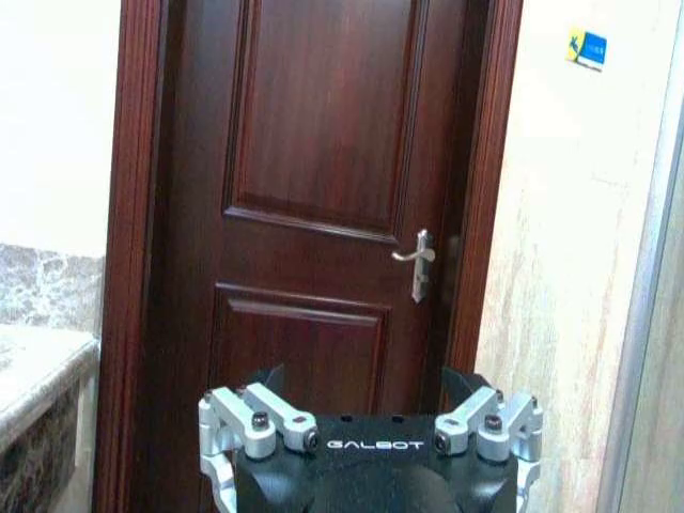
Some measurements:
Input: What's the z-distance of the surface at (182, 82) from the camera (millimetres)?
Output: Estimated at 752 millimetres.
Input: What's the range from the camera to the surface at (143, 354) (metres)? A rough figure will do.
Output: About 0.72 metres.
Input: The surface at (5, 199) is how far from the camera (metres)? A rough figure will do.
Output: It's about 0.66 metres away.
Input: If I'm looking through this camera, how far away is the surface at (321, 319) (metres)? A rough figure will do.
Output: Depth: 0.89 metres.
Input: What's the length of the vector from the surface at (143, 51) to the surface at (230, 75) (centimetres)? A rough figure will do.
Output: They're about 18 centimetres apart.
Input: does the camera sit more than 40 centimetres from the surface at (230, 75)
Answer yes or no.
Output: yes
